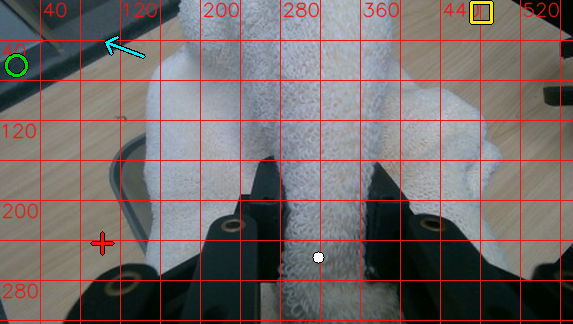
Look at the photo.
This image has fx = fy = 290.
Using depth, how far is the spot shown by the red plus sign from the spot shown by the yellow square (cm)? Around 62.9 cm.
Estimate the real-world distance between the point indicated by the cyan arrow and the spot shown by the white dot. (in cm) Around 158.9 cm.
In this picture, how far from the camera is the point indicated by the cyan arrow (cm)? Around 131.5 cm.
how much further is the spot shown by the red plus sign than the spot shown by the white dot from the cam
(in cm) Around 25.9 cm.
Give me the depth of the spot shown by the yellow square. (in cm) Around 45.6 cm.
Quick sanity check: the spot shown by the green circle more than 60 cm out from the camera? Yes.
